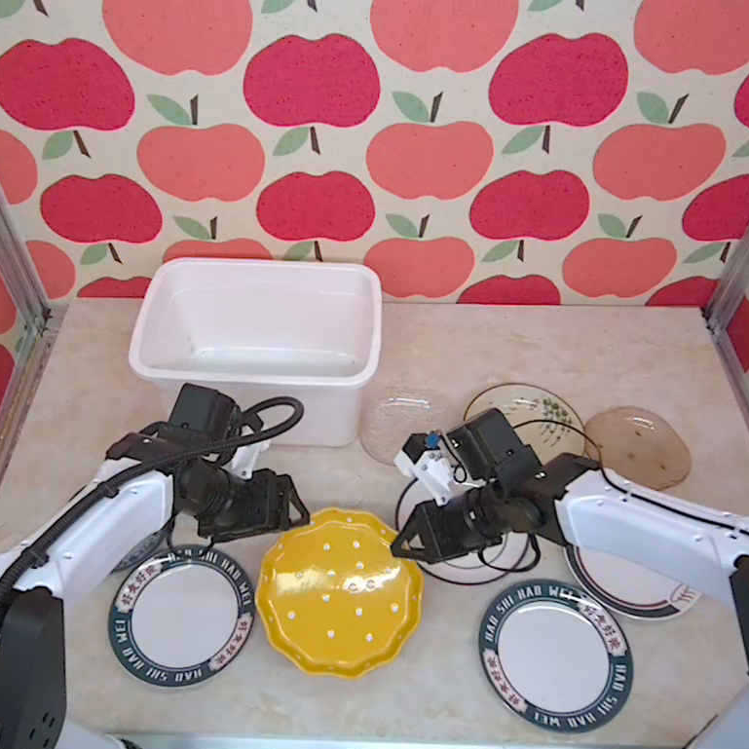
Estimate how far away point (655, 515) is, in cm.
56.9
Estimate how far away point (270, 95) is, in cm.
98.9
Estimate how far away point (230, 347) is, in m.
1.17
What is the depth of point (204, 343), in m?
1.16
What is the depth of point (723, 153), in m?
1.05
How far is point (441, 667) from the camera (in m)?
0.86
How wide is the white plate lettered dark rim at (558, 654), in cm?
18.4
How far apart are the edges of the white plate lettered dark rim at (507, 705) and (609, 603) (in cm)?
18.0
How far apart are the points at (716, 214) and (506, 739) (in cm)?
83.7
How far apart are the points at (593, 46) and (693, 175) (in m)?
0.28
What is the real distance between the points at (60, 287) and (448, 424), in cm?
69.9
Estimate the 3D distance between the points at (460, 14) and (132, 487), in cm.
71.9
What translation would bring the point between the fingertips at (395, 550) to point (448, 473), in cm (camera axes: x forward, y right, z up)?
-4.9, 5.7, 10.1
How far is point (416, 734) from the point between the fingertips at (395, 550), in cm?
20.4
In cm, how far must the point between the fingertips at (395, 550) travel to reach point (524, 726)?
24.0
